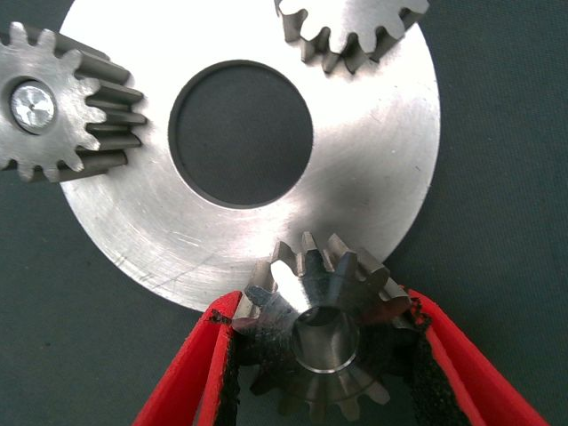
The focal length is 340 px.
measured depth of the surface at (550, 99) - 12.0 centimetres
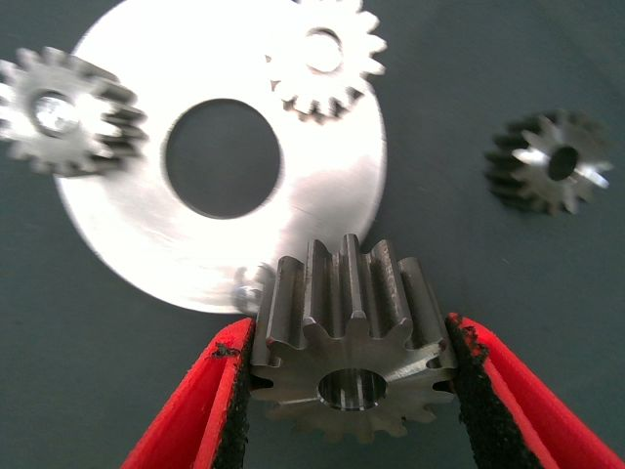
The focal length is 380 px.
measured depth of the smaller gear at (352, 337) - 7.8 centimetres
